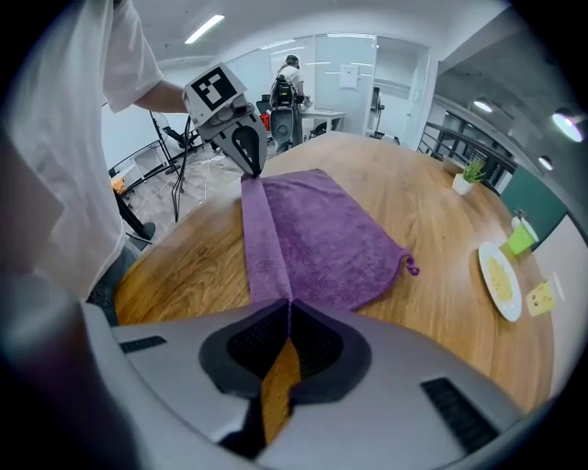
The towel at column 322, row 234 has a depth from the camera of 18 cm.
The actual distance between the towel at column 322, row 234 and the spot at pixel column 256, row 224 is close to 9 cm.
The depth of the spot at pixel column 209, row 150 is 309 cm.
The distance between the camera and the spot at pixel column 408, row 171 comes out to 31 cm.
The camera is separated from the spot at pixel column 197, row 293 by 13 cm.
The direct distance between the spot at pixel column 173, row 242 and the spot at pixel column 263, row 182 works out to 20 cm.
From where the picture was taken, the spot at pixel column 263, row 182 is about 27 cm away.
